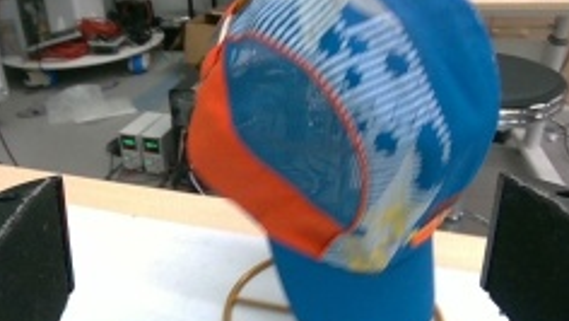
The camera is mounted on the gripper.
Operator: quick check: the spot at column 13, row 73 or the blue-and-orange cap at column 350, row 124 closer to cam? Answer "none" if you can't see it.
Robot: the blue-and-orange cap at column 350, row 124
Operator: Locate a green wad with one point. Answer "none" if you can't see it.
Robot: none
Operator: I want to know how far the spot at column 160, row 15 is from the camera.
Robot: ~328.0 cm
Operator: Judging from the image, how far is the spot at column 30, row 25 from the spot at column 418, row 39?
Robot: ~295.6 cm
